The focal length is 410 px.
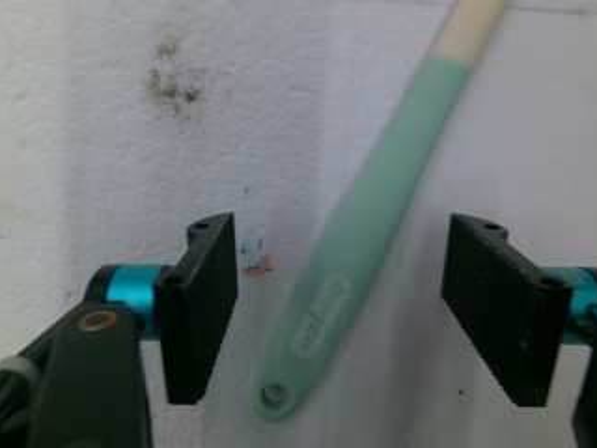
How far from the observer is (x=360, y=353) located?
116 millimetres

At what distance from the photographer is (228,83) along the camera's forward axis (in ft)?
0.35

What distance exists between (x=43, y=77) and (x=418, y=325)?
123 mm

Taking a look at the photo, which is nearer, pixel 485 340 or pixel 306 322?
pixel 485 340

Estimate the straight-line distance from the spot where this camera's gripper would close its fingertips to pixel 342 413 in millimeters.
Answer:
48

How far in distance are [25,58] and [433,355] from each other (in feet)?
0.46

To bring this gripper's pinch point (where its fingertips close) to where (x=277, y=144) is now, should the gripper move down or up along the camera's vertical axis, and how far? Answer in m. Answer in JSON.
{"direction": "up", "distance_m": 0.029}

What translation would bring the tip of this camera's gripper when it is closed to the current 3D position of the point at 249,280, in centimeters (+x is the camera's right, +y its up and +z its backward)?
(-2.5, -0.9, -0.1)

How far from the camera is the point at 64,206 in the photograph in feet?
0.37

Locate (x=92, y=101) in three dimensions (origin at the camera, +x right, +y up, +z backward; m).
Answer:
(-0.056, 0.033, -0.109)

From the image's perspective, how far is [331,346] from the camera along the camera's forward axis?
11.4cm

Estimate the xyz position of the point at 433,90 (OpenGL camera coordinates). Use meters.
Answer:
(0.035, 0.035, -0.105)

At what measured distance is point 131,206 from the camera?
0.11 meters

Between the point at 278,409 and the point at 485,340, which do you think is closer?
the point at 485,340

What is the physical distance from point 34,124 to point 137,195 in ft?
0.11

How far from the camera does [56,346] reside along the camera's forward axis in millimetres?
60

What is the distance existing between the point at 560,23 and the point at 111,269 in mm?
122

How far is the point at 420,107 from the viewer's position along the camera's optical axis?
4.16 inches

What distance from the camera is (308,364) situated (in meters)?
0.12

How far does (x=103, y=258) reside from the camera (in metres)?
0.12

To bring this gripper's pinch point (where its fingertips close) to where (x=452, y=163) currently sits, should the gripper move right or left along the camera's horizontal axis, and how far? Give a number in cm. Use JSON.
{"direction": "right", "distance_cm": 3.0}

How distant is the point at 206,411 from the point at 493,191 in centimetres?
10.3

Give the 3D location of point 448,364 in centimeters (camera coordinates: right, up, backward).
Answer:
(4.3, -4.0, -11.5)
